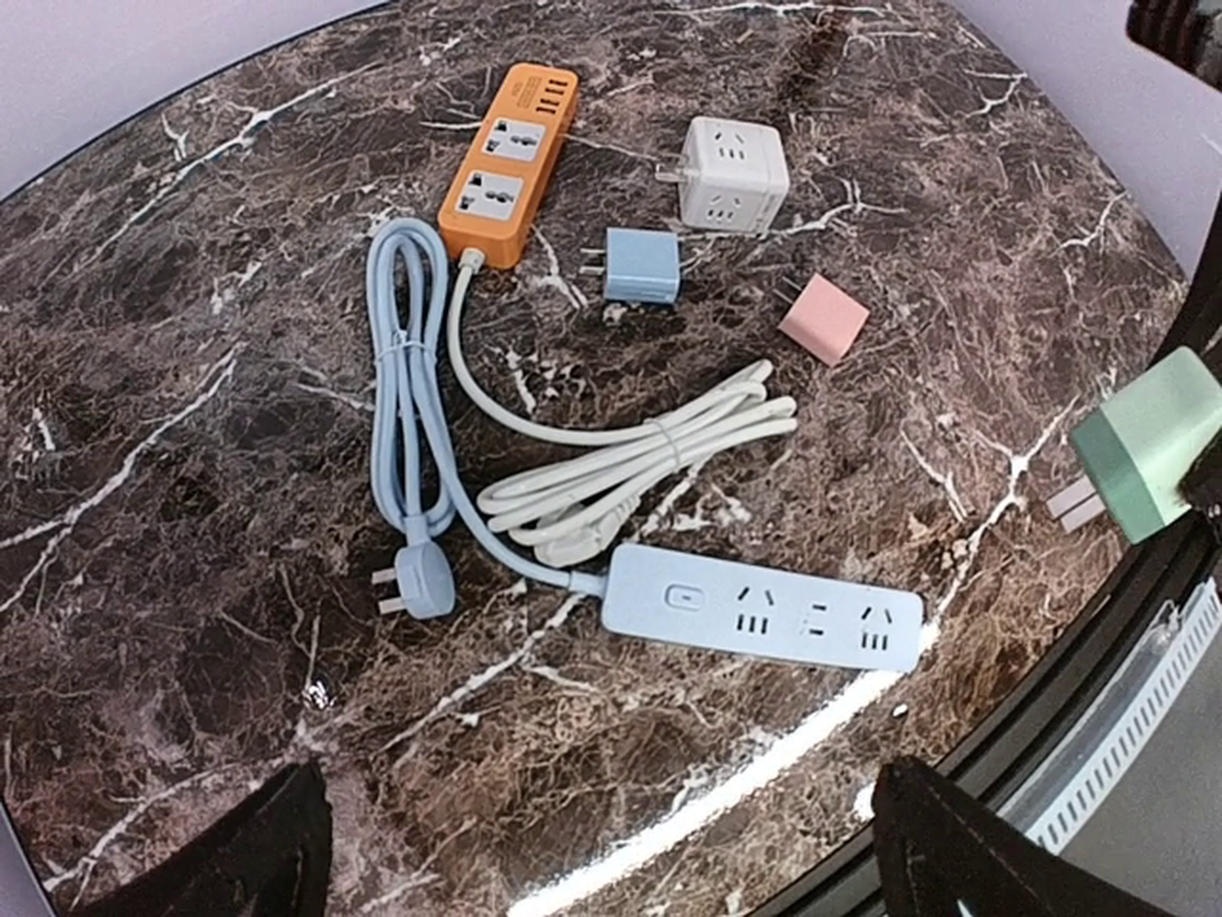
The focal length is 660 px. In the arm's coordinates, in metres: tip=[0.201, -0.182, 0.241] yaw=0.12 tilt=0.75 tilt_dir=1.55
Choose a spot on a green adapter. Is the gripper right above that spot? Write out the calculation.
Green adapter: at (1138, 444)
Spot straight below the gripper: (550, 715)
Error right in the image ~ 0.135 m
Error up in the image ~ 0.063 m
Image right, in the arm's axes = (cos(yaw), sin(yaw)) = (cos(0.12), sin(0.12)) = (0.993, 0.120)
Image up, in the arm's axes = (-sin(yaw), cos(yaw)) = (-0.120, 0.993)
Move = error right * image right + error up * image up = 0.135 * (0.993, 0.120) + 0.063 * (-0.120, 0.993) = (0.126, 0.079) m
New position = tip + move = (0.201, -0.182) + (0.126, 0.079) = (0.327, -0.103) m
Distance to move = sqrt(0.126**2 + 0.079**2) = 0.149 m
Lined up (within 0.02 m)? 0.149 >= 0.02, so no
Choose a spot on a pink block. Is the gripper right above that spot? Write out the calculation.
Pink block: at (825, 319)
Spot straight below the gripper: (550, 715)
Error right in the image ~ 0.159 m
Error up in the image ~ 0.215 m
Image right, in the arm's axes = (cos(yaw), sin(yaw)) = (cos(0.12), sin(0.12)) = (0.993, 0.120)
Image up, in the arm's axes = (-sin(yaw), cos(yaw)) = (-0.120, 0.993)
Move = error right * image right + error up * image up = 0.159 * (0.993, 0.120) + 0.215 * (-0.120, 0.993) = (0.132, 0.233) m
New position = tip + move = (0.201, -0.182) + (0.132, 0.233) = (0.333, 0.051) m
Distance to move = sqrt(0.132**2 + 0.233**2) = 0.268 m
Lined up (within 0.02 m)? 0.268 >= 0.02, so no
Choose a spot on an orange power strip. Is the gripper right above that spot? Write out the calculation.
Orange power strip: at (503, 180)
Spot straight below the gripper: (550, 715)
Error right in the image ~ -0.034 m
Error up in the image ~ 0.298 m
Image right, in the arm's axes = (cos(yaw), sin(yaw)) = (cos(0.12), sin(0.12)) = (0.993, 0.120)
Image up, in the arm's axes = (-sin(yaw), cos(yaw)) = (-0.120, 0.993)
Move = error right * image right + error up * image up = -0.034 * (0.993, 0.120) + 0.298 * (-0.120, 0.993) = (-0.070, 0.292) m
New position = tip + move = (0.201, -0.182) + (-0.070, 0.292) = (0.131, 0.110) m
Distance to move = sqrt((-0.070)**2 + 0.292**2) = 0.300 m
Lined up (within 0.02 m)? 0.300 >= 0.02, so no
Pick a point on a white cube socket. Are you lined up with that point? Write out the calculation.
White cube socket: at (732, 176)
Spot straight below the gripper: (550, 715)
Error right in the image ~ 0.101 m
Error up in the image ~ 0.292 m
Image right, in the arm's axes = (cos(yaw), sin(yaw)) = (cos(0.12), sin(0.12)) = (0.993, 0.120)
Image up, in the arm's axes = (-sin(yaw), cos(yaw)) = (-0.120, 0.993)
Move = error right * image right + error up * image up = 0.101 * (0.993, 0.120) + 0.292 * (-0.120, 0.993) = (0.065, 0.302) m
New position = tip + move = (0.201, -0.182) + (0.065, 0.302) = (0.266, 0.120) m
Distance to move = sqrt(0.065**2 + 0.302**2) = 0.309 m
Lined up (within 0.02 m)? 0.309 >= 0.02, so no
